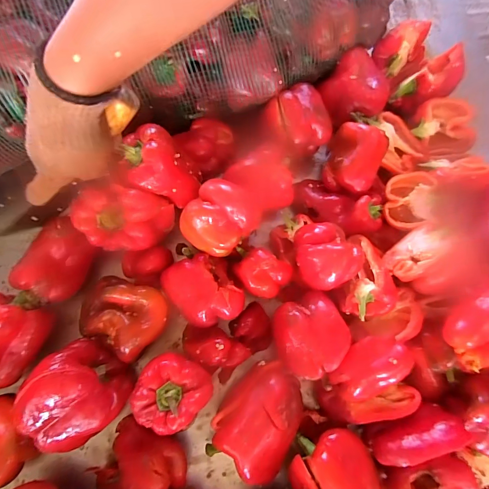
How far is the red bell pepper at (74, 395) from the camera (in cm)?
39.5
